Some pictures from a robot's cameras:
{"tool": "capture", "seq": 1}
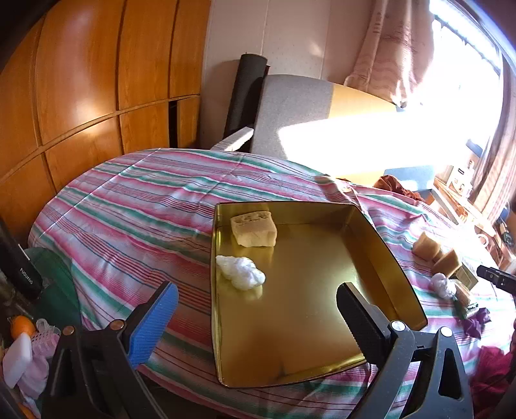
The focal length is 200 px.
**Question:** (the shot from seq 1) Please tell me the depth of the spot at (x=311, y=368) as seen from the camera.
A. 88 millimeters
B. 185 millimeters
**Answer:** B.

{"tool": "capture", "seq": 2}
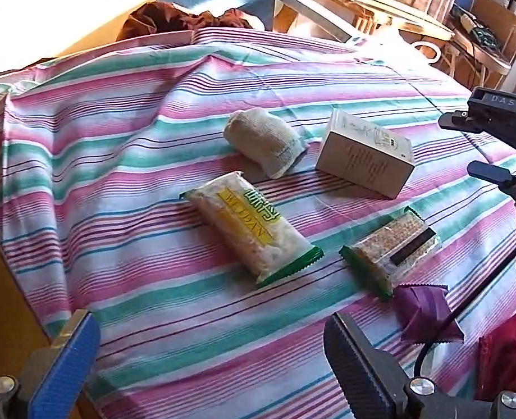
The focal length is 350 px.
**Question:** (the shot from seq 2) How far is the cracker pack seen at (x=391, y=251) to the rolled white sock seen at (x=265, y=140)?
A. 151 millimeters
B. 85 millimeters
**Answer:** A.

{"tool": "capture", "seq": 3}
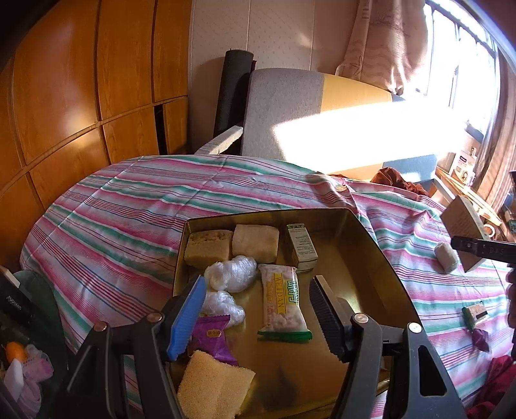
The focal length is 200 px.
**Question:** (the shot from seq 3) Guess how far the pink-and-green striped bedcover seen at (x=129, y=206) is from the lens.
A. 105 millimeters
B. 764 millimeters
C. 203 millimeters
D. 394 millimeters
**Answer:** D.

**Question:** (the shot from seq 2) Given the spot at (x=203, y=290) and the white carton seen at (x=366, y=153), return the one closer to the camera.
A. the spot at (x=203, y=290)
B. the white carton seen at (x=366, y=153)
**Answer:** A.

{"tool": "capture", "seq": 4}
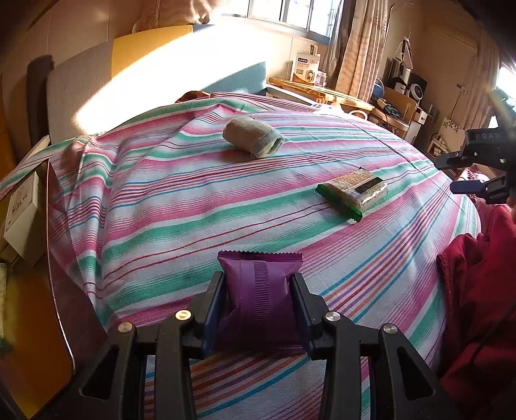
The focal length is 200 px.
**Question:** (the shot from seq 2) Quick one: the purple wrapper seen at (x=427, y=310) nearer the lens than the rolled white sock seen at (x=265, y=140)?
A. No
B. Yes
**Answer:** B.

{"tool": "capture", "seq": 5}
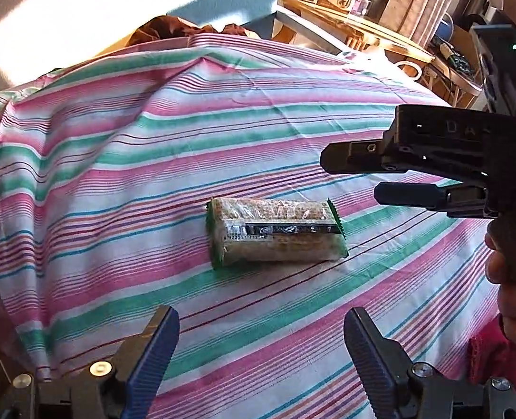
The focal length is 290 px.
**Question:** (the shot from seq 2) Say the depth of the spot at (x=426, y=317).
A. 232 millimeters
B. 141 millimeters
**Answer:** A.

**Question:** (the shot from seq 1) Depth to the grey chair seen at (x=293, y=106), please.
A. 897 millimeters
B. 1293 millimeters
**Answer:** A.

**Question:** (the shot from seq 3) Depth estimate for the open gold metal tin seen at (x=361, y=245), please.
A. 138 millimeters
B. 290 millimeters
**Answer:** B.

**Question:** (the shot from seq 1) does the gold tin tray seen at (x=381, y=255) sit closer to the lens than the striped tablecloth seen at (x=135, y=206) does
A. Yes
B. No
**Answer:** A.

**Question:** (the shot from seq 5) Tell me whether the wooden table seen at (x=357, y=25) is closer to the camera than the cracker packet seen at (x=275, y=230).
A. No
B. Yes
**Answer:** A.

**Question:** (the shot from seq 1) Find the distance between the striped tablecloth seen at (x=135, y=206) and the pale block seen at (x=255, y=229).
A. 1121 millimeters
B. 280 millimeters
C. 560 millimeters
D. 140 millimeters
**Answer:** B.

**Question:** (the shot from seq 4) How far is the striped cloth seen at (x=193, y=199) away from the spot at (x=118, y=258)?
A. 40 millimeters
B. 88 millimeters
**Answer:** B.

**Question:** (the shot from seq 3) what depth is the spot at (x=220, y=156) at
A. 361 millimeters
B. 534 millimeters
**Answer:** B.

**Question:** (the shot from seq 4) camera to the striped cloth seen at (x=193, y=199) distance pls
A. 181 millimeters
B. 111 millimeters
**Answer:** A.

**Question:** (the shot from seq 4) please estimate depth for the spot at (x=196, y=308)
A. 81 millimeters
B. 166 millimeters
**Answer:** A.

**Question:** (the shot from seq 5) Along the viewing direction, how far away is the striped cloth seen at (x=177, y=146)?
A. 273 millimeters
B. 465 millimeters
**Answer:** A.

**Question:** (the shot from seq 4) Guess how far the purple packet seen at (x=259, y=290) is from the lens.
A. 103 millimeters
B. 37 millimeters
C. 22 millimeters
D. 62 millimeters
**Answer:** A.

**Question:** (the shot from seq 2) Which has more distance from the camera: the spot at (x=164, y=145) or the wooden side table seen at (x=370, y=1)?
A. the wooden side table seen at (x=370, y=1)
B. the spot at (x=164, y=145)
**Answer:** A.

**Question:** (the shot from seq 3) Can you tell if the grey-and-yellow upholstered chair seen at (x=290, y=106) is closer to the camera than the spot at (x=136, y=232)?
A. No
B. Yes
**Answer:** A.

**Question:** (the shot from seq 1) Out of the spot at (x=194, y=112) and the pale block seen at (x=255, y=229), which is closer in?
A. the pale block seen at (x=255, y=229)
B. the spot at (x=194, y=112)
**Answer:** A.

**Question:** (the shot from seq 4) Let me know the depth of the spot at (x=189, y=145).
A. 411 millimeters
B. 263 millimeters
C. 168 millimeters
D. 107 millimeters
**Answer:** B.

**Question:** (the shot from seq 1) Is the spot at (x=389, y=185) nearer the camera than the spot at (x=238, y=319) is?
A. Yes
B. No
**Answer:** B.

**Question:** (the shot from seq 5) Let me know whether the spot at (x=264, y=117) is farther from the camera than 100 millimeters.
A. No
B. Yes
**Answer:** B.

